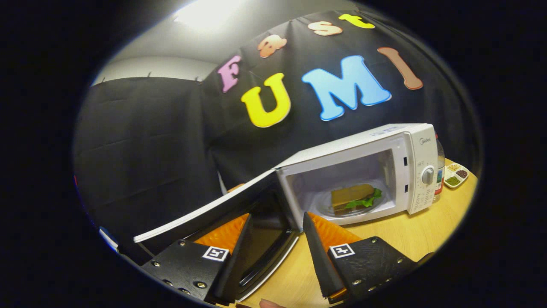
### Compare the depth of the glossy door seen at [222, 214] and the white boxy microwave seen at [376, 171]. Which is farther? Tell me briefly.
The white boxy microwave, by depth.

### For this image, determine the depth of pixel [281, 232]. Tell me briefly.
About 30.3 centimetres from the camera.

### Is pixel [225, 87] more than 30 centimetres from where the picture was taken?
yes

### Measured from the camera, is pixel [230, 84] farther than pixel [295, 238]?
yes

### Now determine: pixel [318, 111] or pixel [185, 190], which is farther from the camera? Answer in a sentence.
Pixel [185, 190] is more distant.

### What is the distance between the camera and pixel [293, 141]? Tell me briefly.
69.1 centimetres.

